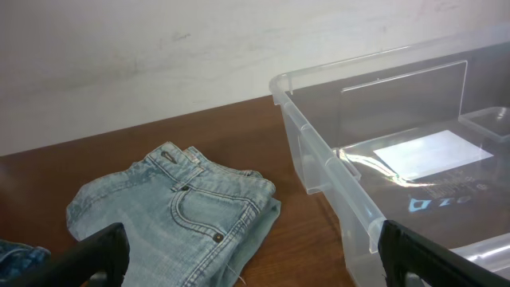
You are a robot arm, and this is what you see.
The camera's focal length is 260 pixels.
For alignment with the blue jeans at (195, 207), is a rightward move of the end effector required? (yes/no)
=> No.
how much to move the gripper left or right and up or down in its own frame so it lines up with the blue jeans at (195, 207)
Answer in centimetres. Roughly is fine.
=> 7 centimetres left, then 13 centimetres down.
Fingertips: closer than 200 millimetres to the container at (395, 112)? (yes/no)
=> No.
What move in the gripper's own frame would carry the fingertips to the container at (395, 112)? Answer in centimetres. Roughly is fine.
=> 21 centimetres right, then 6 centimetres down, then 30 centimetres forward.
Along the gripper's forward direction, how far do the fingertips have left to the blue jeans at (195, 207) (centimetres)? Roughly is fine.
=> 17 centimetres.
